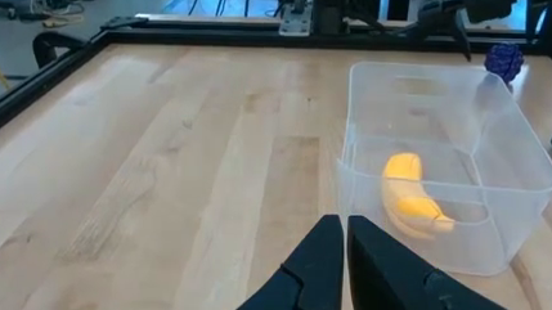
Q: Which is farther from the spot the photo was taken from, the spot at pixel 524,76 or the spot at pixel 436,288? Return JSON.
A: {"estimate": "spot at pixel 524,76"}
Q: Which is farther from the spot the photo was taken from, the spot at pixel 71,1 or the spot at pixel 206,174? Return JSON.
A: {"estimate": "spot at pixel 71,1"}
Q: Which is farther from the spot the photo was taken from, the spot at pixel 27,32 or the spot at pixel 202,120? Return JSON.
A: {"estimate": "spot at pixel 27,32"}
